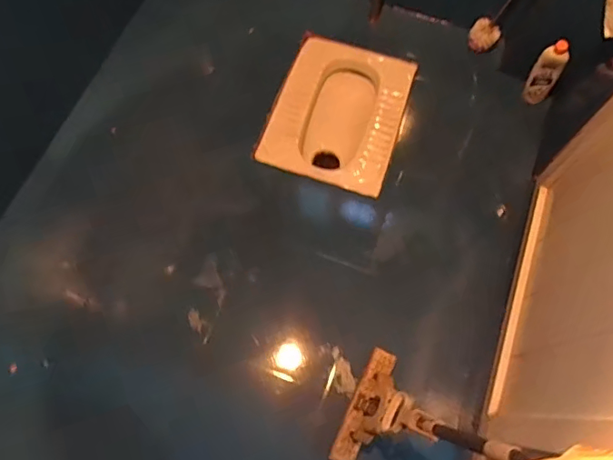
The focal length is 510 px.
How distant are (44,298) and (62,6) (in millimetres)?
1243

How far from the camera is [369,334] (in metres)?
2.321

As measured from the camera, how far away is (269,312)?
1357mm

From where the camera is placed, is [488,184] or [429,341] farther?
[429,341]

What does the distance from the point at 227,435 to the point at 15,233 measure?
81.1cm

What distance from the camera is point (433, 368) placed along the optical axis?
223.7 centimetres

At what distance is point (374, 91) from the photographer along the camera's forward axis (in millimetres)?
1704

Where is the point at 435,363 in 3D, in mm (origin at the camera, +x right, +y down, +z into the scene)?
(562, 576, 2237)

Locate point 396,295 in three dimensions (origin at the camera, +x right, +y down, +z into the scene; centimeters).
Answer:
(40.2, 29.2, 229.0)

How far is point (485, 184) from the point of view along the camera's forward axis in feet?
6.691

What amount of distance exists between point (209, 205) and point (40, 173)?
0.535 m

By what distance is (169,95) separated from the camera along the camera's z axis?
1.698 metres

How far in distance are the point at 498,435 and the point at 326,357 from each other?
436 mm

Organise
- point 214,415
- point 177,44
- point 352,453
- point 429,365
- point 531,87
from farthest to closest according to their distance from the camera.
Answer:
point 429,365 → point 177,44 → point 531,87 → point 214,415 → point 352,453

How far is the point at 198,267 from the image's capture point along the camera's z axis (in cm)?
139.2

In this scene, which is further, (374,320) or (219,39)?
(374,320)

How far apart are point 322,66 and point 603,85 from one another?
855 millimetres

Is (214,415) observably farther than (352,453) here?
Yes

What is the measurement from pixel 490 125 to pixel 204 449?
146.6 centimetres

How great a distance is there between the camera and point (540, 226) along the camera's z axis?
1318 millimetres

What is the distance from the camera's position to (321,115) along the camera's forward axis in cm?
169.0

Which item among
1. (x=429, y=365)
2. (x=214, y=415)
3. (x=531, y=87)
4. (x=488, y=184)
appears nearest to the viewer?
(x=214, y=415)

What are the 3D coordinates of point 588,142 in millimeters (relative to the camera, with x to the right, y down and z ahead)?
(683, -211, 1206)
